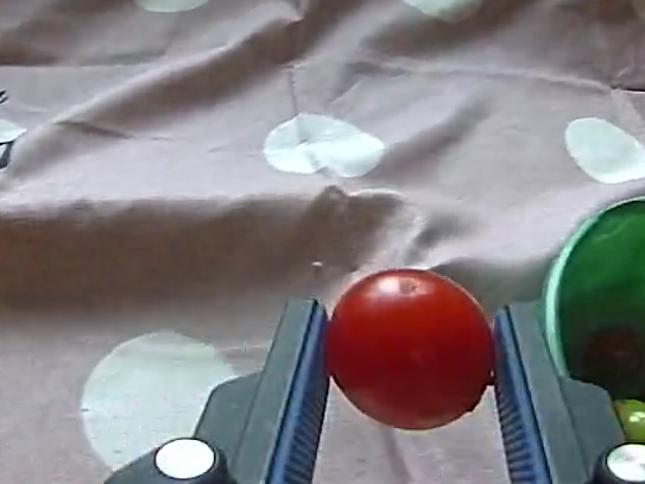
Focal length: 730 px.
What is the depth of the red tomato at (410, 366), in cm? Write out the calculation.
True size: about 2.7 cm
Edge pixels: (410, 269), (410, 429)
Apparent size = 429 - 269 = 160 px
Depth = focal length * true size / apparent size = 730 * 2.7 / 160 = 12.3 cm
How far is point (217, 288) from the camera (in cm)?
31.2
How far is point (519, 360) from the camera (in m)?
0.104
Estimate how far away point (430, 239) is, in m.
0.343
